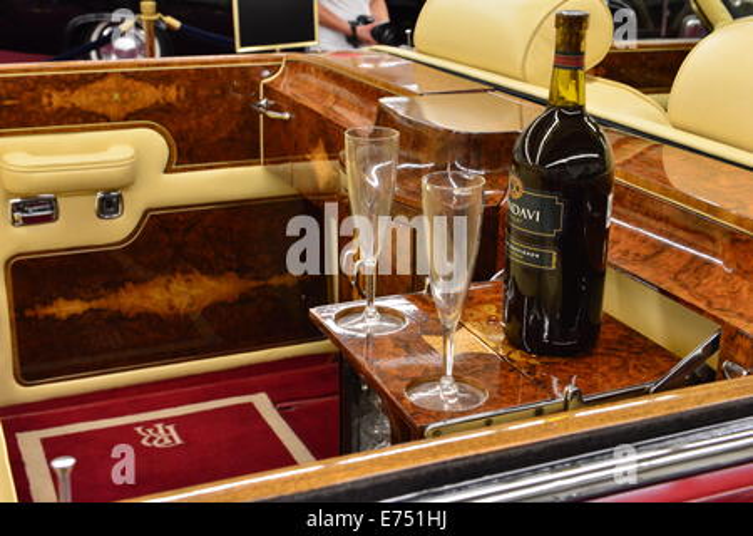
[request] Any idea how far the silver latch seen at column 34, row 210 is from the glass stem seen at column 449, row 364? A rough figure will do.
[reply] 4 feet
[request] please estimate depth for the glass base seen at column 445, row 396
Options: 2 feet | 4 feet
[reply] 4 feet
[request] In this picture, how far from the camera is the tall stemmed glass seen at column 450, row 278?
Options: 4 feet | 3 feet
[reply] 4 feet
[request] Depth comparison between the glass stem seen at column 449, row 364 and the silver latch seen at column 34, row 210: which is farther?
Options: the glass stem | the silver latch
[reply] the silver latch
